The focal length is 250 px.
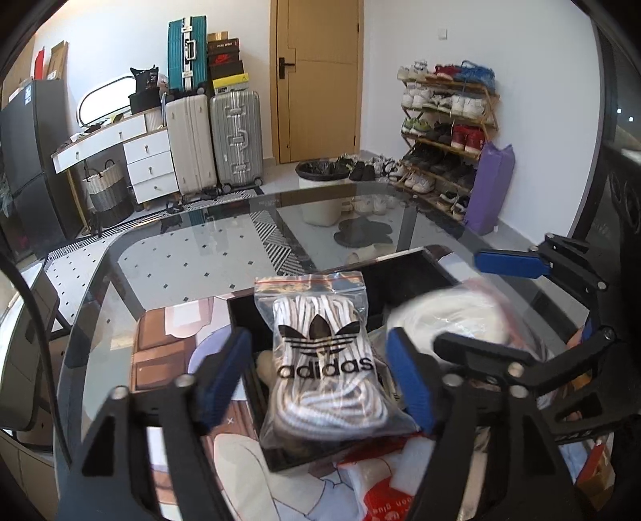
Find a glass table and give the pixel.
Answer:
(180, 261)

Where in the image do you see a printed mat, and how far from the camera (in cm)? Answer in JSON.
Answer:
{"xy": [160, 353], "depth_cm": 20.0}

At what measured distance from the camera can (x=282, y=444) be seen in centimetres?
9.0

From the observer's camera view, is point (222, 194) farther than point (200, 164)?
Yes

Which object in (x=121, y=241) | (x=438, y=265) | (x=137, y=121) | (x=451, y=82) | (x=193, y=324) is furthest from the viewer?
(x=137, y=121)

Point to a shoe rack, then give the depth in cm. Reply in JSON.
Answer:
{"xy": [449, 140], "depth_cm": 124.0}

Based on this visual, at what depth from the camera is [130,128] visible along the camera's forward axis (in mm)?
1087

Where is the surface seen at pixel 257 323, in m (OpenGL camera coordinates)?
(-0.047, -0.044, -0.180)

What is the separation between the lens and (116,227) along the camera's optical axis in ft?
4.50

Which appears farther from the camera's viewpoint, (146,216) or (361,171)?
(361,171)

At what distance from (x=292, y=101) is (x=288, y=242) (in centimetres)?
210.8

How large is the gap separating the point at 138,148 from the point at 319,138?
1674 mm

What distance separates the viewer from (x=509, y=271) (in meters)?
0.14

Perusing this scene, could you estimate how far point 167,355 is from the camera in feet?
0.66

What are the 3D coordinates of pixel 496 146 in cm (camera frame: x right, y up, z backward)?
(111.4, 75.0, -110.2)

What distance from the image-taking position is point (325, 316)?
143mm

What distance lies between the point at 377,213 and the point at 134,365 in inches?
18.47

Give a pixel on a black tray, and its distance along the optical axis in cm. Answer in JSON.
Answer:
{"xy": [401, 277], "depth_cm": 22.1}

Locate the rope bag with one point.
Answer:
[465,317]

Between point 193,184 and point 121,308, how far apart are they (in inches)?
62.97

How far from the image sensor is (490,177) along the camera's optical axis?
1.04m

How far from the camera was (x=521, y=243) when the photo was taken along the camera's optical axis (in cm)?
113.2
